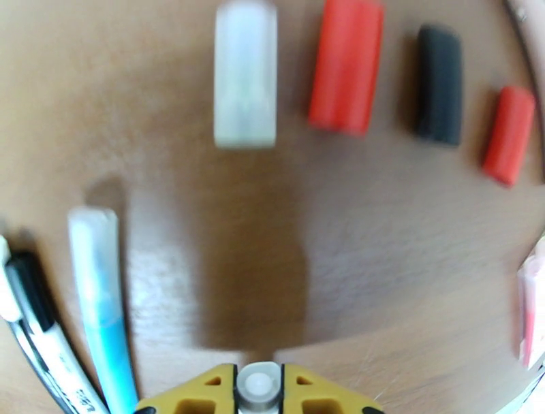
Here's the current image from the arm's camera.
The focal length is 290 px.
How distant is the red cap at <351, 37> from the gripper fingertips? 10.4 centimetres, roughly.
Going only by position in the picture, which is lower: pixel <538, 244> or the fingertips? In the picture, the fingertips appear lower than pixel <538, 244>.
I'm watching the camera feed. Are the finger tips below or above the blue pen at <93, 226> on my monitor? In the photo, the finger tips are below the blue pen at <93, 226>.
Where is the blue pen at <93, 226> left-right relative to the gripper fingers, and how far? Just about 5.1 centimetres left.
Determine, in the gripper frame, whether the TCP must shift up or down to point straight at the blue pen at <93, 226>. The gripper should go up.
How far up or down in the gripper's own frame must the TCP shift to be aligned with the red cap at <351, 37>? Shift 10.1 centimetres up.
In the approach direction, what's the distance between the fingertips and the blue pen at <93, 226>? About 0.6 centimetres along the axis.
